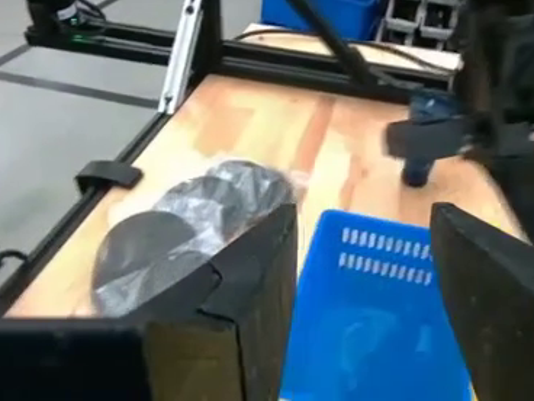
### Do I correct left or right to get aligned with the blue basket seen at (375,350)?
right

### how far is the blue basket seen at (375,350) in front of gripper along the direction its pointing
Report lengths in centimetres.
approx. 16.7 cm

